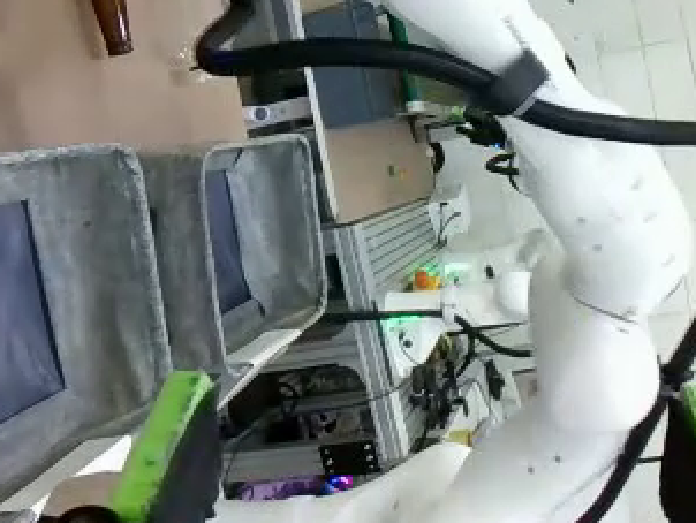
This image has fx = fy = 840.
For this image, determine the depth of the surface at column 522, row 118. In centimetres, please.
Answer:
Around 50 centimetres.
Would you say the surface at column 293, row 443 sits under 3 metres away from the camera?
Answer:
Yes.
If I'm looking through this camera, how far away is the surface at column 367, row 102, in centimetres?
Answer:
Around 198 centimetres.
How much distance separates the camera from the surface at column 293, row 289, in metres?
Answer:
Around 1.03 metres.
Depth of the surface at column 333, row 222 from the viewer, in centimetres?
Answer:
Around 192 centimetres.
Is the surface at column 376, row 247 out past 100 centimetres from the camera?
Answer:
Yes.
